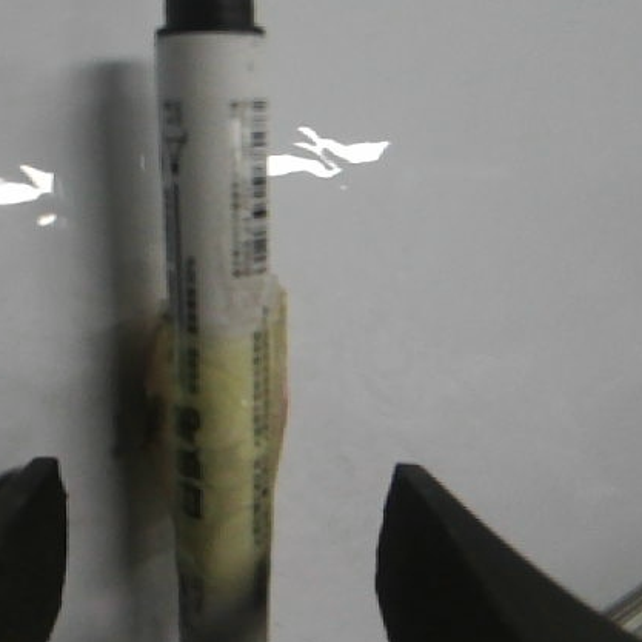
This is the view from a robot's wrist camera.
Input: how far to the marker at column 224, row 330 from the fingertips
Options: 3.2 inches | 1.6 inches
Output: 1.6 inches
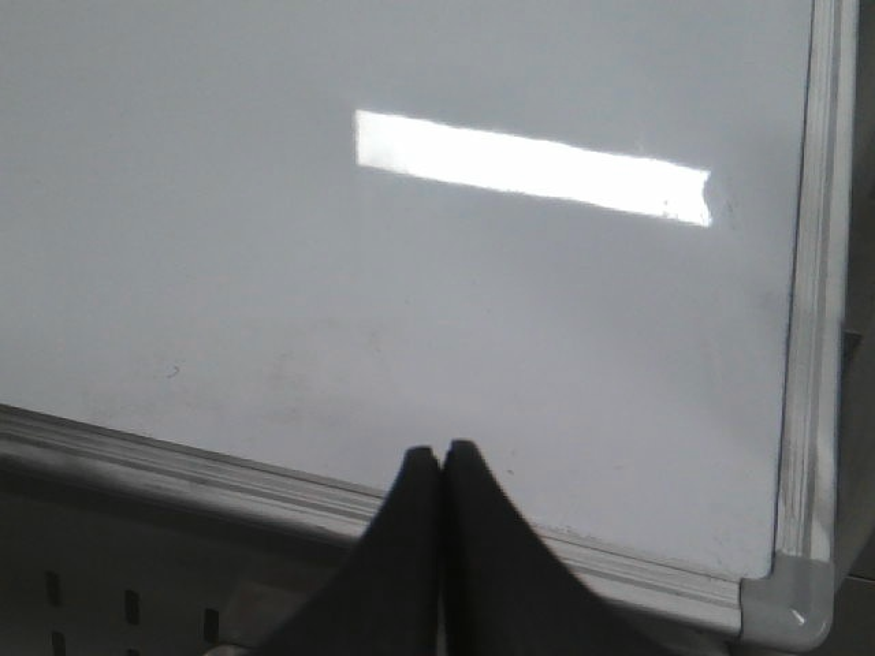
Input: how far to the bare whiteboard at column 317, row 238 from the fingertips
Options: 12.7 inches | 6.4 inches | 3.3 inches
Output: 6.4 inches
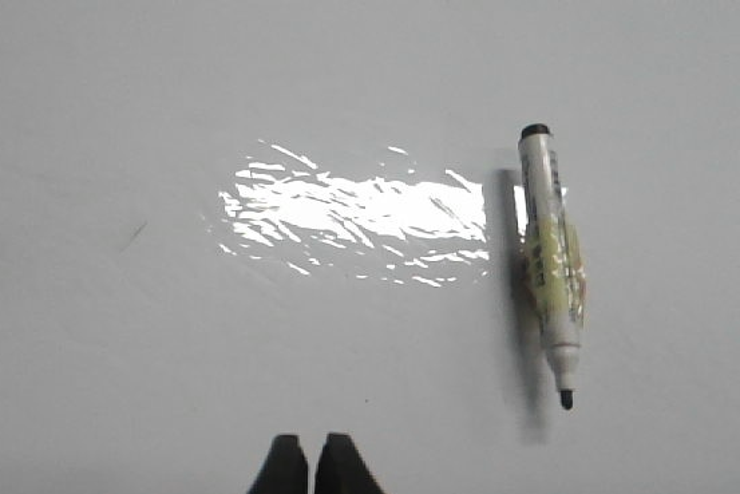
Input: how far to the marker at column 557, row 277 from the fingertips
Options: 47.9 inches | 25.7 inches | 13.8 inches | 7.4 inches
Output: 7.4 inches
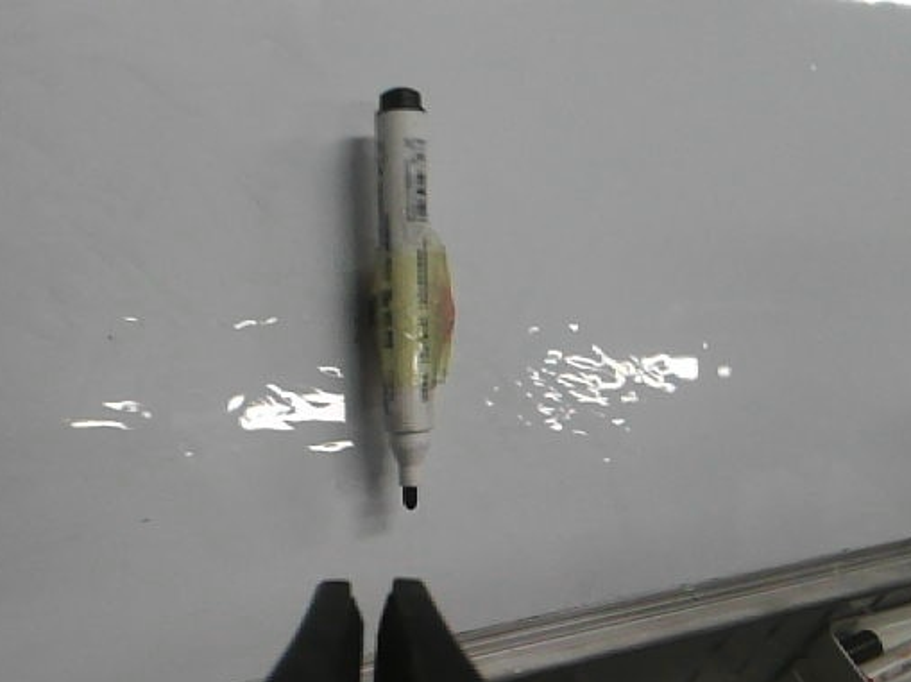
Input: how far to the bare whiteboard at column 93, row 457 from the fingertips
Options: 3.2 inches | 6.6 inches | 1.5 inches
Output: 6.6 inches
